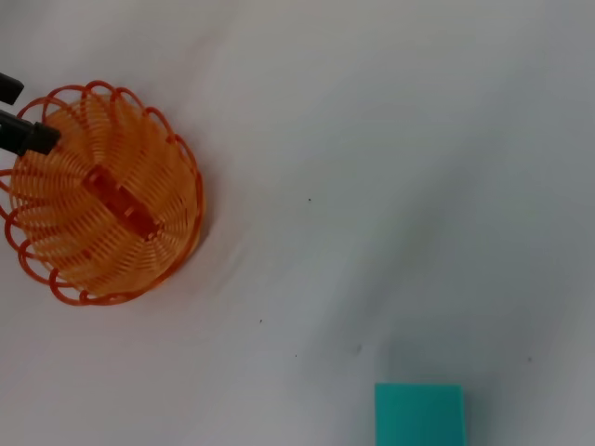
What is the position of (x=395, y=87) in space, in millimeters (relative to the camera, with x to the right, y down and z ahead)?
(71, -81, 362)

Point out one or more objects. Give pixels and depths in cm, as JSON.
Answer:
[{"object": "plain teal square", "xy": [419, 413], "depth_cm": 28.4}]

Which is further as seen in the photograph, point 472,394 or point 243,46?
point 243,46

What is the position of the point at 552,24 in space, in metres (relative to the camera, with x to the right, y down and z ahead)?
(0.163, -0.117, 0.351)

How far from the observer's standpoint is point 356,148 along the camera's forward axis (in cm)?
36.0

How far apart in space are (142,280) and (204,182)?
73mm

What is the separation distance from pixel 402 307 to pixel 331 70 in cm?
15.6

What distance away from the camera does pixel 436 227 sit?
1.125 ft

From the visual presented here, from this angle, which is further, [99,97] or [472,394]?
[99,97]

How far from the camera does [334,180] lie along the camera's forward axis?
35.9cm

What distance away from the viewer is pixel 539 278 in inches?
12.91

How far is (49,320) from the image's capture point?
1.257 ft

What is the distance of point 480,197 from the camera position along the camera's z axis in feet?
1.12

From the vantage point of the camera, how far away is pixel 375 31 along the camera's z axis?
14.65 inches

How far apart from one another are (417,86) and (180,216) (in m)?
0.17

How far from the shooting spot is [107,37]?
416 millimetres

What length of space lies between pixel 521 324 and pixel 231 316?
0.17m
